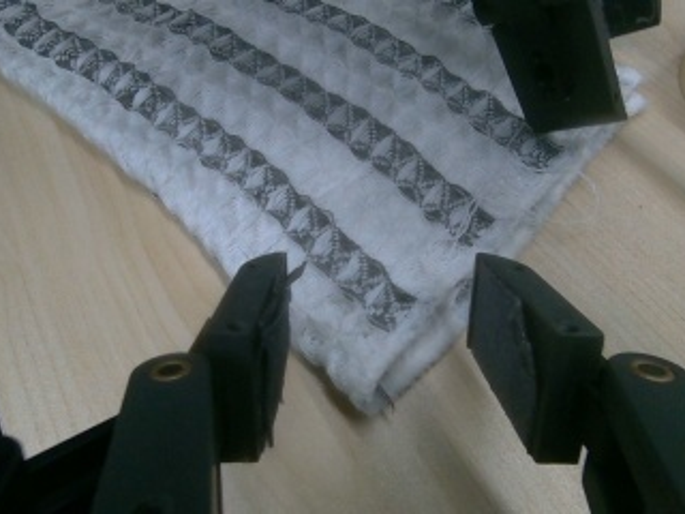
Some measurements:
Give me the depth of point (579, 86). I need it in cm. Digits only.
11.7
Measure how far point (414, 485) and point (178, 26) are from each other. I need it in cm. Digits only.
17.1
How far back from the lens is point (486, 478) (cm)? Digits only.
10.3
